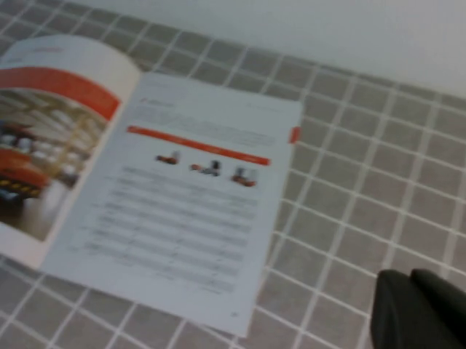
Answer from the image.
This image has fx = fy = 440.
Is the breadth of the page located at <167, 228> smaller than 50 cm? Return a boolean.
True

